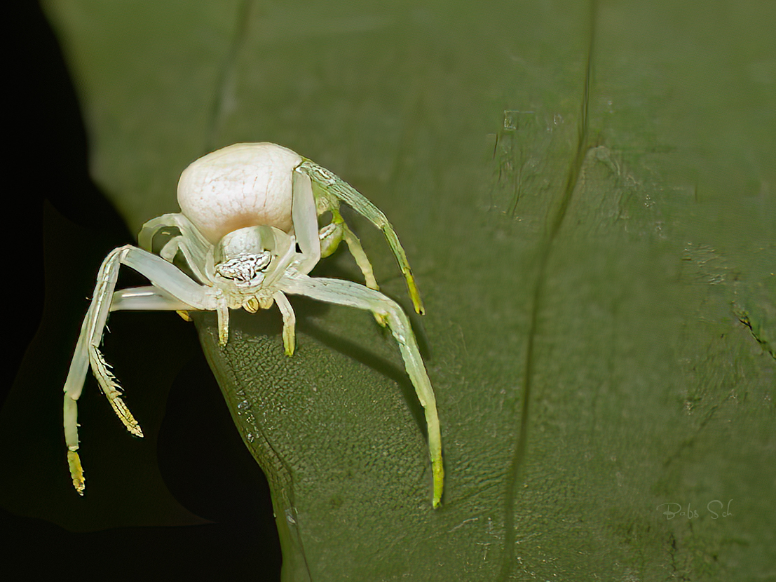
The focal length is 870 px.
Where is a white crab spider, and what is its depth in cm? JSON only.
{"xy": [247, 268], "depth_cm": 3.8}
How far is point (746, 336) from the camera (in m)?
0.040
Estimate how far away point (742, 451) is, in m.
0.040
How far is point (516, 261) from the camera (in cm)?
4.2
